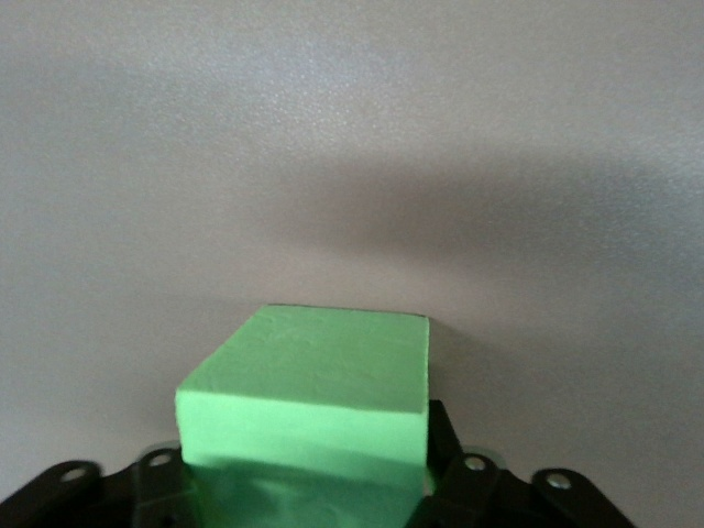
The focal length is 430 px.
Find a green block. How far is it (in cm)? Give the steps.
Pixel: (301, 418)
Edge pixels: (177, 415), (427, 418)
Size in the image = √((427 − 177)² + (418 − 415)²) = 250 px
Physical size ≈ 5.9 cm
Distance from the camera = focal length × physical size ÷ size in the image = 430 × 5.9 ÷ 250 = 10.1 cm
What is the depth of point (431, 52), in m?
0.129
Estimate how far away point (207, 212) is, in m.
0.152
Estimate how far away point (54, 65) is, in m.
0.146
